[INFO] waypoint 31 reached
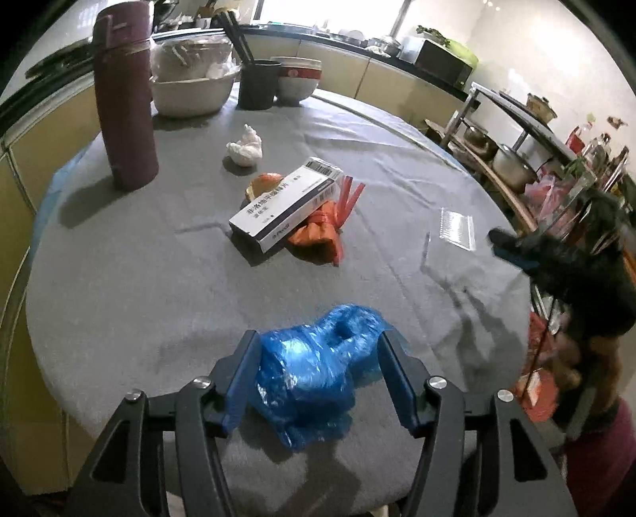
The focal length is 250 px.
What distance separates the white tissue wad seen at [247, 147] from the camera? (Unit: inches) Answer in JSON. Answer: {"estimate_in": 10.1}
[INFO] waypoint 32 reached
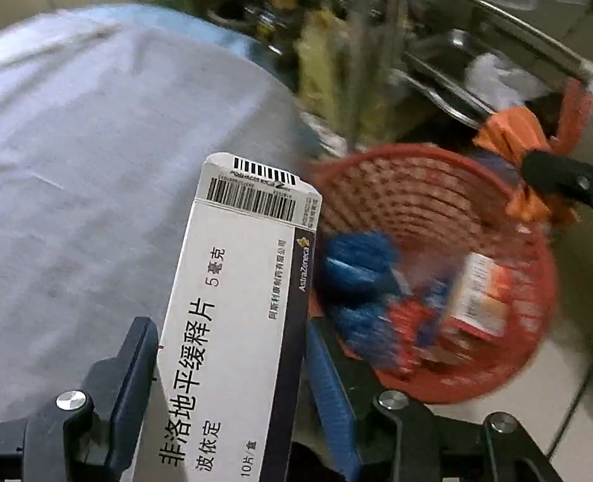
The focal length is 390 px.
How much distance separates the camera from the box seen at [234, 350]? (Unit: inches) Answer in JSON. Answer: {"estimate_in": 4.4}
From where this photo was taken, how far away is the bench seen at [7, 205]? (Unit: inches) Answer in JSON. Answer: {"estimate_in": 10.8}
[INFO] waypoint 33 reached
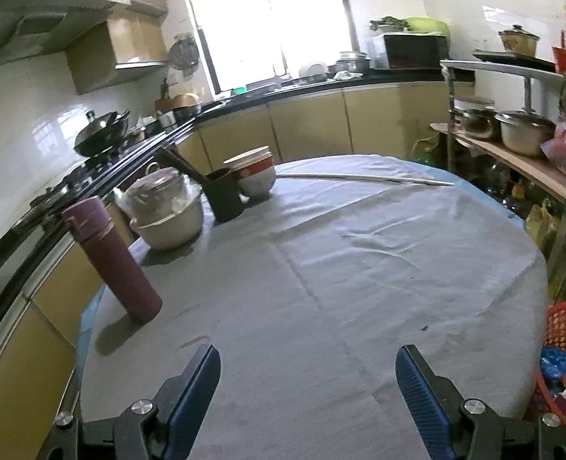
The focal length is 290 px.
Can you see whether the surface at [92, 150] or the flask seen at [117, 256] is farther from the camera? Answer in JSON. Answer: {"estimate": "surface at [92, 150]"}
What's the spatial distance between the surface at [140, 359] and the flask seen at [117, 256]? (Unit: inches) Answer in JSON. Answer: {"estimate_in": 6.1}
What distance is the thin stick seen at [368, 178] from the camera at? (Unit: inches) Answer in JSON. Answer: {"estimate_in": 26.3}
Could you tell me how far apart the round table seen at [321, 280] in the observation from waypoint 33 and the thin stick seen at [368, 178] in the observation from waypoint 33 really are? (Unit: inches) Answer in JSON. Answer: {"estimate_in": 13.9}
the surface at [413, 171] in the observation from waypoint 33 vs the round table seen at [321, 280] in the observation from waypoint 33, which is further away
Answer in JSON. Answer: {"estimate": "surface at [413, 171] in the observation from waypoint 33"}
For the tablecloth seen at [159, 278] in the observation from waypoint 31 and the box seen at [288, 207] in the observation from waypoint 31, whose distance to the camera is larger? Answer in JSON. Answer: {"estimate": "box"}
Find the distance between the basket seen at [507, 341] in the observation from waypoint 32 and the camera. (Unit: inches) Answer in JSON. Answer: {"estimate_in": 11.5}
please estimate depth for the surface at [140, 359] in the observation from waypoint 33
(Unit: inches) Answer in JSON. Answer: {"estimate_in": 14.3}
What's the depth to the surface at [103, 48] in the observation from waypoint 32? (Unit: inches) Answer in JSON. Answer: {"estimate_in": 16.1}
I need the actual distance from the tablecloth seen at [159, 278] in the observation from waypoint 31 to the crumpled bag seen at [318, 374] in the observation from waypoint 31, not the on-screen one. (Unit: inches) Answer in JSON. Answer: {"estimate_in": 6.0}
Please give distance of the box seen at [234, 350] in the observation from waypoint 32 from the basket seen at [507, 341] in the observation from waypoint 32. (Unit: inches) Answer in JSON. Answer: {"estimate_in": 10.8}
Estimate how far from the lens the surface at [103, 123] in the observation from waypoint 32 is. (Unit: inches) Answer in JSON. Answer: {"estimate_in": 12.7}
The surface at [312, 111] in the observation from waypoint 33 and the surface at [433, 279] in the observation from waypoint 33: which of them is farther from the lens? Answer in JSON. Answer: {"estimate": "surface at [312, 111] in the observation from waypoint 33"}
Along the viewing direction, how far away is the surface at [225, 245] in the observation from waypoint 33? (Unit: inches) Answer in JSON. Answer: {"estimate_in": 22.2}
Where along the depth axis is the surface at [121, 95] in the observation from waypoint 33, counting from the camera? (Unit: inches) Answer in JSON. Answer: {"estimate_in": 67.7}
